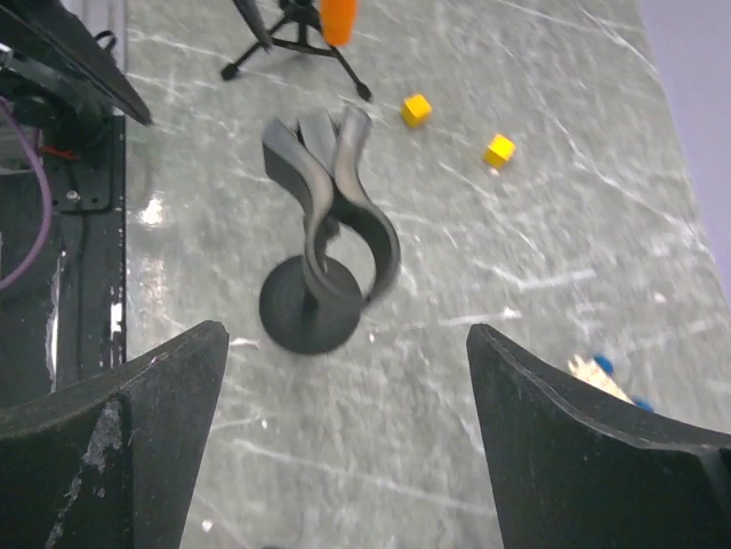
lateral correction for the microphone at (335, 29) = left
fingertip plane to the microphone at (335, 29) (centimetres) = 35.2
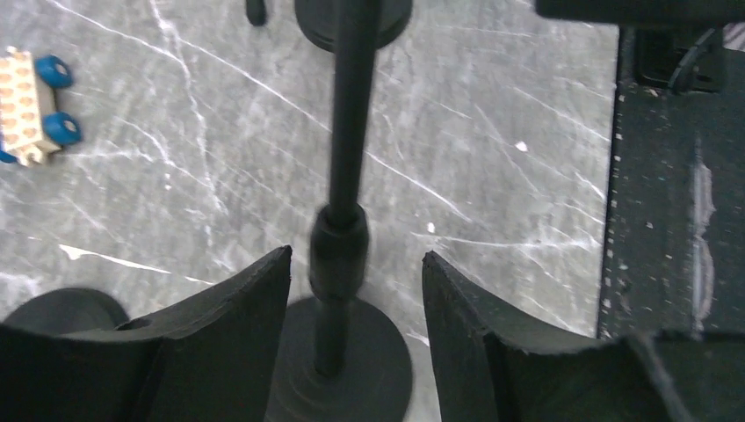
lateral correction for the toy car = left
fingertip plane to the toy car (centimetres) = 17.1
